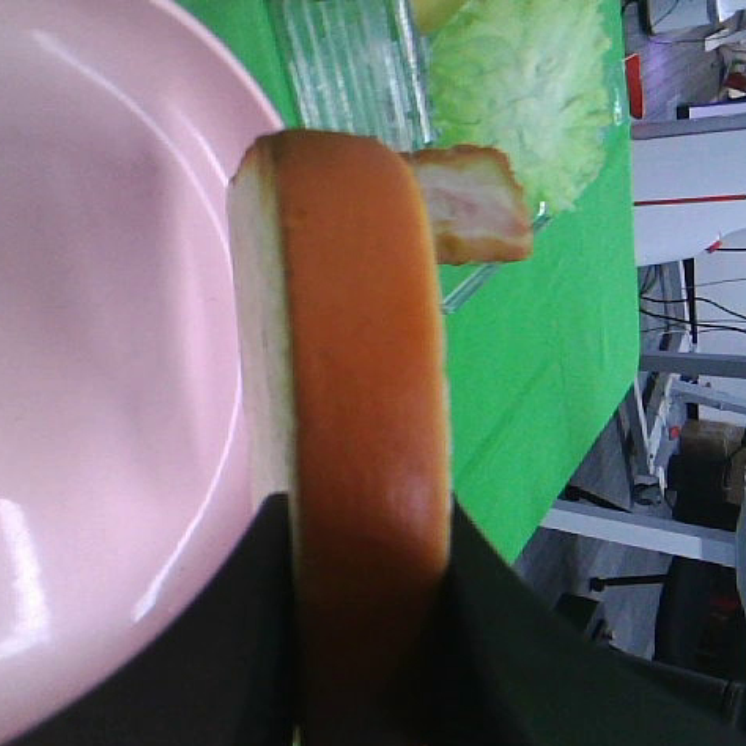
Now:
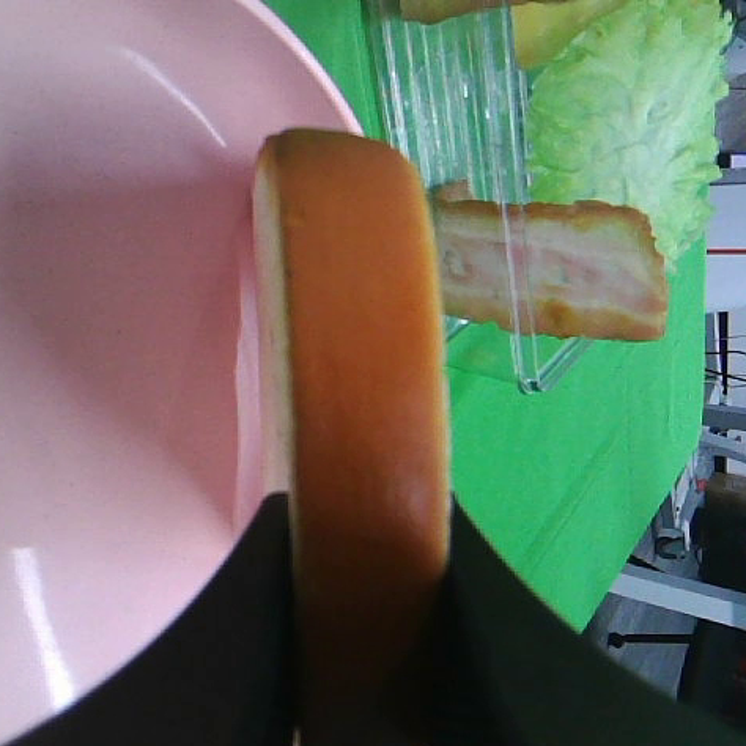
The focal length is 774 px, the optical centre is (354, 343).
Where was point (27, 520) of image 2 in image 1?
[1, 421]
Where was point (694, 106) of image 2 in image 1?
[578, 60]
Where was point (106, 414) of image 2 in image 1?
[60, 337]
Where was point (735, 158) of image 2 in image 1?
[694, 109]
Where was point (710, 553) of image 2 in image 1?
[682, 495]
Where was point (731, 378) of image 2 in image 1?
[697, 326]
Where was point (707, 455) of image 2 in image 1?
[679, 403]
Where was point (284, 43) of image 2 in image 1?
[184, 23]
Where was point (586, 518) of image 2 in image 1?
[520, 441]
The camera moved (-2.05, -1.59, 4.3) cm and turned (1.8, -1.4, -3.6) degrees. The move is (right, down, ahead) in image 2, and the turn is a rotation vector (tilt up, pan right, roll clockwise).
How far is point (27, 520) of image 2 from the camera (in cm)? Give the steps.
Match in image 1: (1, 421)
Lens distortion: small
Corrected for the turn = (1, 421) rotated by (-1.8, 1.4, 3.6) degrees = (18, 423)
Parallax in y = 423 - 520 = -97 px
Pixels from centre = 423 - 343 = 80 px
Depth = (focal length * move down - pixels from centre * move ahead) / parallax = (774 * (-1.59) - 80 * 4.3) / (-97) = (-1230.66 - 344) / (-97) = -1574.66 / (-97) = 16.2 cm
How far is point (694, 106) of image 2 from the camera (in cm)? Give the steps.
Match in image 1: (578, 60)
Lens distortion: small
Corrected for the turn = (578, 60) rotated by (-1.8, 1.4, 3.6) degrees = (613, 100)
Parallax in x = 613 - 694 = -81 px
Pixels from centre = 613 - 354 = 259 px
Depth = (focal length * move right - pixels from centre * move ahead) / parallax = (774 * (-2.05) - 259 * 4.3) / (-81) = (-1586.7 - 1113.7) / (-81) = -2700.4 / (-81) = 33.3 cm
